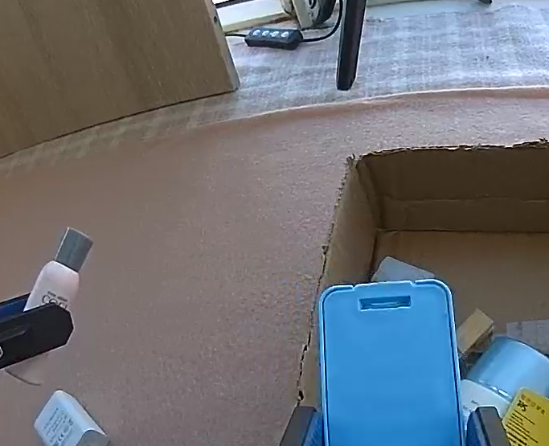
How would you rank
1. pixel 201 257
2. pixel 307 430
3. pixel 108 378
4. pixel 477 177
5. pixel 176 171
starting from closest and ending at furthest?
pixel 307 430
pixel 477 177
pixel 108 378
pixel 201 257
pixel 176 171

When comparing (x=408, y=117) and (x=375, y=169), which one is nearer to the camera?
(x=375, y=169)

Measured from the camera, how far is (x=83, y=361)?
1.088 ft

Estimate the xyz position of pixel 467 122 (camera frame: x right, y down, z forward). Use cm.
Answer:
(13.7, -7.6, 33.8)

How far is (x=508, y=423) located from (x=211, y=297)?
202 mm

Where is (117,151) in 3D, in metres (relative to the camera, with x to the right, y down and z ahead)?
(-0.160, -0.074, 0.484)

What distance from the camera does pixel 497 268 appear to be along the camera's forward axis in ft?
0.83

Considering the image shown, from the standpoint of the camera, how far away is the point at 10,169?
578 mm

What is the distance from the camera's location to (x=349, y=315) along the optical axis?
126mm

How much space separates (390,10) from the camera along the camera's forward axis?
485mm

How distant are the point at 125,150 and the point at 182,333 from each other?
9.28 inches

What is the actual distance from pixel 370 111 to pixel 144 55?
23.9 centimetres

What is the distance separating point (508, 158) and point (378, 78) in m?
0.20

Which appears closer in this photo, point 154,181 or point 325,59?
point 154,181

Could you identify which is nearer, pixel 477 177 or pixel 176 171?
pixel 477 177

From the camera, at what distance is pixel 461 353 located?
218 millimetres

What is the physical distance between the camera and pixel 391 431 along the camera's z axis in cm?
11.0

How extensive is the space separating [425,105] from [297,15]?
0.725ft

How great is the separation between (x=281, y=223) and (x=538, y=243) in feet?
0.55

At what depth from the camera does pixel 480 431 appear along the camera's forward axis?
94mm

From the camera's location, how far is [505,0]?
438mm

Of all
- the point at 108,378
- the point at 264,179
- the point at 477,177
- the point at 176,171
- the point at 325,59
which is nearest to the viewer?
the point at 477,177

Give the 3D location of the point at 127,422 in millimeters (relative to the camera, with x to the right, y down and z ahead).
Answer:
(-98, 120, 287)
